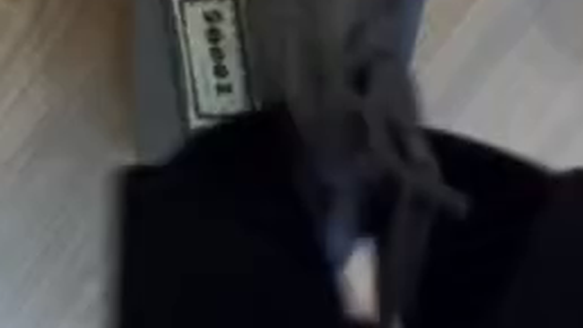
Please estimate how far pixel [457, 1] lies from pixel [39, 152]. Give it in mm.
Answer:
148
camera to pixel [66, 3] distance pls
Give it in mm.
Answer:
226
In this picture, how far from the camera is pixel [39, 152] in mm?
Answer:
233
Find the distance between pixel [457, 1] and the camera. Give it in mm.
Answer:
288
